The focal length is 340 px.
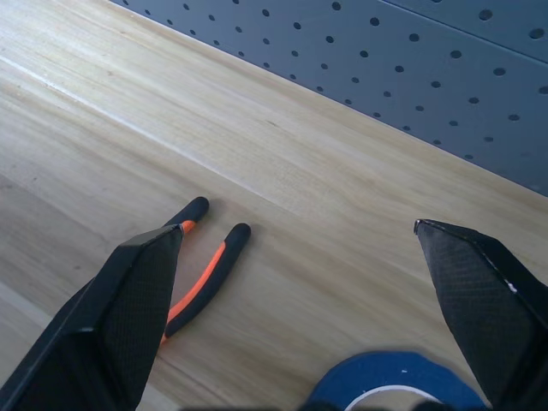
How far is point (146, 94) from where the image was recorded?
0.867 feet

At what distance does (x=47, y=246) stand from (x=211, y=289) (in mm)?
115

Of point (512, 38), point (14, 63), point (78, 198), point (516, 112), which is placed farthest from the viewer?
point (14, 63)

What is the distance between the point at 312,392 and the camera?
189mm

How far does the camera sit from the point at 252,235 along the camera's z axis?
0.735 ft

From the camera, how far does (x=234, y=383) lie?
0.191 m

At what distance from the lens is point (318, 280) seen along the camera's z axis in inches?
8.44

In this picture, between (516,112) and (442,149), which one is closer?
(516,112)

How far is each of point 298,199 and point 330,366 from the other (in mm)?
106

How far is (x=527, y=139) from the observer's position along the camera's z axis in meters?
0.212

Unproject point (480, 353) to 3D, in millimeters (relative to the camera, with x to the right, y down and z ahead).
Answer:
(47, 32, 74)

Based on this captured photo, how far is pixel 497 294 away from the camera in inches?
2.69

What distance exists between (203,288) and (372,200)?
0.129 m

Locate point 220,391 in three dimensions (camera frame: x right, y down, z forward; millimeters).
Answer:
(-27, 105, 189)

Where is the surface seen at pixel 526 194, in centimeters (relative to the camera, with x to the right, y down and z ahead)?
(18.7, -0.8, 24.3)

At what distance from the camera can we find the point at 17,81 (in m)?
0.265

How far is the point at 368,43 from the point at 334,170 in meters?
0.086

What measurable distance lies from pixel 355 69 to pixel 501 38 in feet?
0.283

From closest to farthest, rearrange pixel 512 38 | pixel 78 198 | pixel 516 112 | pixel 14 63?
pixel 512 38 < pixel 516 112 < pixel 78 198 < pixel 14 63

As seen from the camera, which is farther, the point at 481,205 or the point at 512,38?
the point at 481,205

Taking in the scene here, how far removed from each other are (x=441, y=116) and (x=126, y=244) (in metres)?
0.225

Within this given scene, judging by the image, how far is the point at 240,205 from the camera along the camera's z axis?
0.763ft

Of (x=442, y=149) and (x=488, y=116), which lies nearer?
(x=488, y=116)
